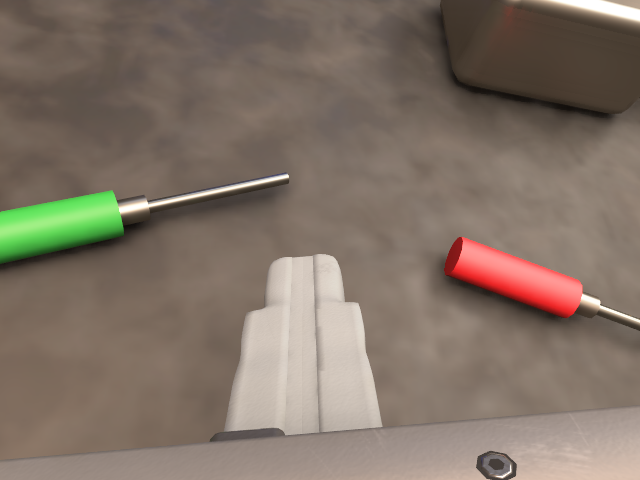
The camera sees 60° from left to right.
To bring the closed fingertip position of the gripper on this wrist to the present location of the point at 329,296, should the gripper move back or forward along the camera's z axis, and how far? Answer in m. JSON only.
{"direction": "back", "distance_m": 0.028}

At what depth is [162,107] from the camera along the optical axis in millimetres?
394

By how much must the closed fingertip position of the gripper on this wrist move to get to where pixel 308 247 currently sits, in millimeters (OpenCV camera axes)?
(-3, -9, 196)

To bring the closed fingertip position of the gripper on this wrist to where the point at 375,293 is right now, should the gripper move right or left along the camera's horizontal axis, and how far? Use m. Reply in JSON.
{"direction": "right", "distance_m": 0.040}

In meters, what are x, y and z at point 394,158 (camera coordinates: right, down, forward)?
(0.057, -0.063, 0.423)

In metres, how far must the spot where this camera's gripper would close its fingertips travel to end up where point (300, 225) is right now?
0.206

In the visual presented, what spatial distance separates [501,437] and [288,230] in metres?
0.297

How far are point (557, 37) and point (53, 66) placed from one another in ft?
1.258

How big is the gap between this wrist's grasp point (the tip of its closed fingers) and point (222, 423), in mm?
156

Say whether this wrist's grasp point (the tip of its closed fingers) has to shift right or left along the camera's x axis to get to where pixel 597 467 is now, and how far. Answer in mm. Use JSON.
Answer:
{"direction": "right", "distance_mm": 37}

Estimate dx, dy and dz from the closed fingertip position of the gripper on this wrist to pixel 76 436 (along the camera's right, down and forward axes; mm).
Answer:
(-115, 82, 105)

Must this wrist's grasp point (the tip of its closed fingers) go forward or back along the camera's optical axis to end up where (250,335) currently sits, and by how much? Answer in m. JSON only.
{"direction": "back", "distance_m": 0.042}

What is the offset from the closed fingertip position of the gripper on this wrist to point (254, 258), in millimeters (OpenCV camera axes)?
(-37, -2, 182)

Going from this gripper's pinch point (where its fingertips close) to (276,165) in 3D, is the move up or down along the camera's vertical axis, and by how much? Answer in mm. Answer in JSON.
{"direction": "up", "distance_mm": 67}

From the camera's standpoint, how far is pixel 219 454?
7.3 centimetres

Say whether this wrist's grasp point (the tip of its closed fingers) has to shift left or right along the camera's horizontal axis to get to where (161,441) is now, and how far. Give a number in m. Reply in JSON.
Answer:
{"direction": "left", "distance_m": 0.075}

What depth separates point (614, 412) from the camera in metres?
0.074

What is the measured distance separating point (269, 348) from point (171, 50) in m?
0.370

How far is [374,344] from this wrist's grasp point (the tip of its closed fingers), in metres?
0.181

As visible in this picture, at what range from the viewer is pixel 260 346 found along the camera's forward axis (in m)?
0.118
